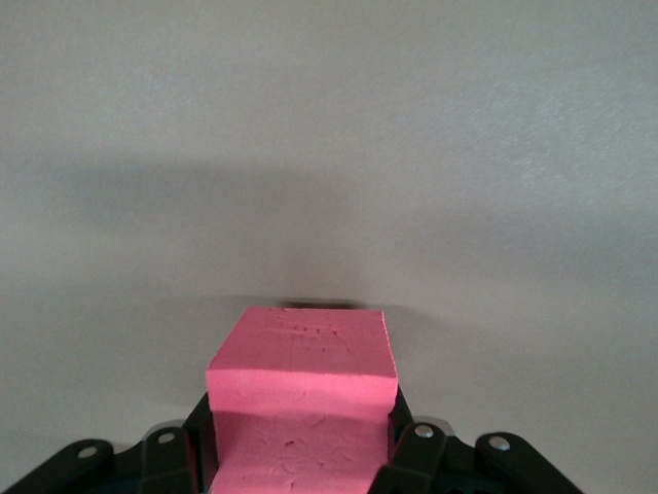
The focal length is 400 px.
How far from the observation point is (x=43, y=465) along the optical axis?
10.0 cm

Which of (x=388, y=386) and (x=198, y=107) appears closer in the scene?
(x=388, y=386)

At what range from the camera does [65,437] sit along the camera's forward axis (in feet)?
0.730

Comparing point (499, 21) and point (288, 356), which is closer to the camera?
point (288, 356)

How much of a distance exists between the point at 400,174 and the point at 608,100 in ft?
0.312

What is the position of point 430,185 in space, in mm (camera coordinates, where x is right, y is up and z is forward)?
(45, 29, 183)

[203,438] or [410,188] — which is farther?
[410,188]

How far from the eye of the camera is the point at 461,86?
174mm

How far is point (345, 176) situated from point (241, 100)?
5.8cm

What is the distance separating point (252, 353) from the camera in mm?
132

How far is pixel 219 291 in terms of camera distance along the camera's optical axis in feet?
0.650

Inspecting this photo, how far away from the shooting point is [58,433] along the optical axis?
22.2 cm

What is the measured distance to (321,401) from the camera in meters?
0.122

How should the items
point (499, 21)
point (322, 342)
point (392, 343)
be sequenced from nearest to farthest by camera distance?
point (322, 342), point (499, 21), point (392, 343)

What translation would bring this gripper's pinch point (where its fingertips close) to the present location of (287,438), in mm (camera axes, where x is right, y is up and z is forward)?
(-3, 0, -40)

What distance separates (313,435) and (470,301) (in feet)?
0.351

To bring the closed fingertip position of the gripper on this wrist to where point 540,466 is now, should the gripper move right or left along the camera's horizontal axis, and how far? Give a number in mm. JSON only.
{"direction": "right", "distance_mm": 62}

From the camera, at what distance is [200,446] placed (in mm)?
119

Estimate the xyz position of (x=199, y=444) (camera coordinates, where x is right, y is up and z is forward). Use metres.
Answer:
(-0.040, -0.059, 0.119)

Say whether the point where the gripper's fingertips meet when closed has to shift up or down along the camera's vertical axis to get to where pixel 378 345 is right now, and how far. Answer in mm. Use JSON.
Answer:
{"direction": "up", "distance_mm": 25}

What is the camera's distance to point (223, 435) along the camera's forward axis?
0.411ft

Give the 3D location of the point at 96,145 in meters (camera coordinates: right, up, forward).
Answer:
(-0.111, 0.049, 0.187)

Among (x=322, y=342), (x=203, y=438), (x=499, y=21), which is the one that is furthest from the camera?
(x=499, y=21)

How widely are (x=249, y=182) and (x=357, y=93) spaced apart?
0.209 feet

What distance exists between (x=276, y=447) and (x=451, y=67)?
16.5 cm

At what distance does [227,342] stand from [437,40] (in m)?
0.151

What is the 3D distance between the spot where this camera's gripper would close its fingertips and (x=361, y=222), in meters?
0.080
